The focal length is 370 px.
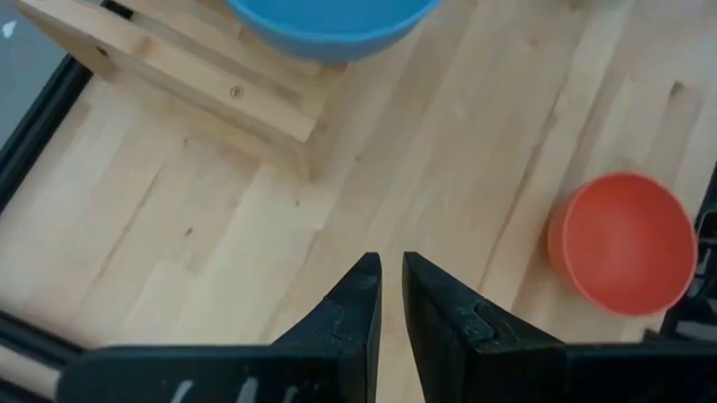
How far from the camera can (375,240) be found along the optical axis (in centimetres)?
41.0

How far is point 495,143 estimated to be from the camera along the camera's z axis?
0.439m

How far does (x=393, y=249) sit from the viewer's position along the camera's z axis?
411mm

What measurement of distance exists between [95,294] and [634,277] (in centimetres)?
58.5

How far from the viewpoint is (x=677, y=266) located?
0.380m

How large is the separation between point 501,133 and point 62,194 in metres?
0.495

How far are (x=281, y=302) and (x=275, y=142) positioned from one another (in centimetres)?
17.6

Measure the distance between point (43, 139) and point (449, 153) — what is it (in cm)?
44.3

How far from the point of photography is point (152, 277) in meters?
0.382

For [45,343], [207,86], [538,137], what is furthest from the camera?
[538,137]

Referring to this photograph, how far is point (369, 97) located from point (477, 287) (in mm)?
254

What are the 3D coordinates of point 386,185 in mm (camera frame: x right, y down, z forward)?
(32, -19, 419)

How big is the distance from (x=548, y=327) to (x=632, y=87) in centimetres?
32.9

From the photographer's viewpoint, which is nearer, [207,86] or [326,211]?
[207,86]

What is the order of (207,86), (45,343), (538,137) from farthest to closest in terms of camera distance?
(538,137) → (45,343) → (207,86)

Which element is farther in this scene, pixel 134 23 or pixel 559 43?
pixel 559 43

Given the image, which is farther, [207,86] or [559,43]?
[559,43]

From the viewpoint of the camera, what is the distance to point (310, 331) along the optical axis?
2.37 inches

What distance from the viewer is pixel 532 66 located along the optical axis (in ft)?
1.499

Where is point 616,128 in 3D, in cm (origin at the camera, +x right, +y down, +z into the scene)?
(33.0, -9.3, 45.9)

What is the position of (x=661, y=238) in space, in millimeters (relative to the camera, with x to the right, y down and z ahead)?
(336, 41, 396)

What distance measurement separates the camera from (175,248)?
387 millimetres

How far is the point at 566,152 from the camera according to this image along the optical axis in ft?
1.469
